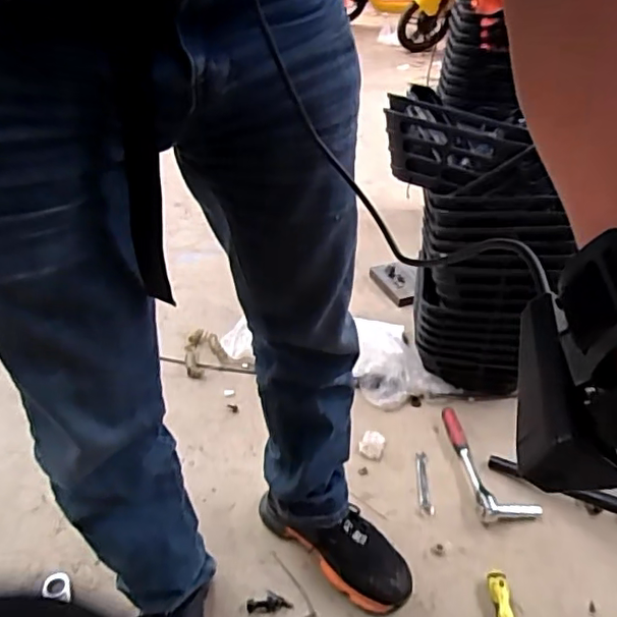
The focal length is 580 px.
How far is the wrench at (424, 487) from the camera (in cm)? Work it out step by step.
Opposite edges: (418, 452), (427, 516)
Real span parallel to the image plane ≈ 11.5 cm
Apparent span = √((427 - 418)² + (516 - 452)²) = 65 px
Distance from the camera = focal length · real span / apparent span = 580 · 11.5 / 65 = 102.6 cm
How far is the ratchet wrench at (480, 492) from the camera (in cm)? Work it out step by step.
Opposite edges: (442, 409), (540, 518)
Real span parallel to the image plane ≈ 26.6 cm
Apparent span = √((540 - 442)² + (518 - 409)²) = 147 px
Distance from the camera = focal length · real span / apparent span = 580 · 26.6 / 147 = 105.0 cm
